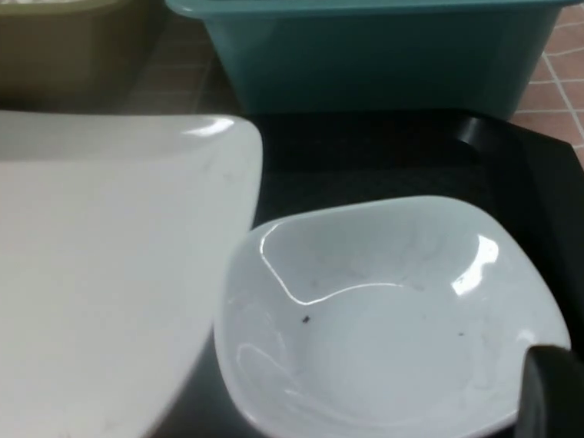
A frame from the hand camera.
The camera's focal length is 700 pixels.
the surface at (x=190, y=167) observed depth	15.6 in
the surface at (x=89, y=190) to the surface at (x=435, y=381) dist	8.7 in
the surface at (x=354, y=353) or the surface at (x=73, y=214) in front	the surface at (x=354, y=353)
